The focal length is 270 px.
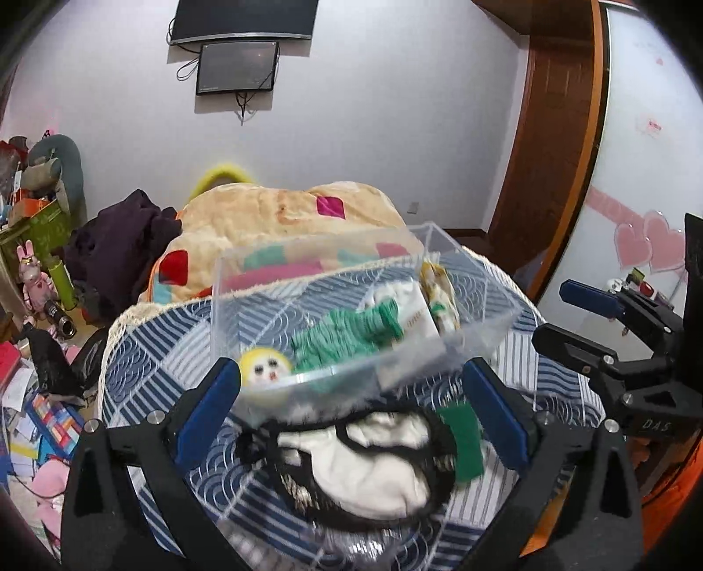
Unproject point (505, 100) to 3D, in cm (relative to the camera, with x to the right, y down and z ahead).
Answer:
(126.9, -151.7, 157.1)

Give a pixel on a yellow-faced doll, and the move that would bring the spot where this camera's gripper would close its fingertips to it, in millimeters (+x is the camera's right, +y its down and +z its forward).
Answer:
(266, 369), offset (-65, 31, 62)

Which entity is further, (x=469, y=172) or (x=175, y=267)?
(x=469, y=172)

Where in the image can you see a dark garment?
(119, 237)

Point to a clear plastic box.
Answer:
(479, 308)

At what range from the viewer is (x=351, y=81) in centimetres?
120.8

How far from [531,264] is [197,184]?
2.164 meters

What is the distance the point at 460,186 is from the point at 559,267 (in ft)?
3.652

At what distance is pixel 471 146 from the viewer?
1748mm

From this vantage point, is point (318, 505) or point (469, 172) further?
point (469, 172)

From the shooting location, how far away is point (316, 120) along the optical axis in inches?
50.95

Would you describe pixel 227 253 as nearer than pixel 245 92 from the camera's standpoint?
Yes

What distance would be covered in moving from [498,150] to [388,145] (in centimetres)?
109.6

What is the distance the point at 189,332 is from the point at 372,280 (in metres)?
0.231

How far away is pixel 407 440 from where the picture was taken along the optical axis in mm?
143

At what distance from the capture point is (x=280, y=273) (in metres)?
0.292

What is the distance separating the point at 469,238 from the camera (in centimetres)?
226.9

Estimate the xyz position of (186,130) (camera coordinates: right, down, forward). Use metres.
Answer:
(-0.856, -0.800, 1.041)

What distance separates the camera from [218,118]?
3.545 feet

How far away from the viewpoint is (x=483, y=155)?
1.837 metres
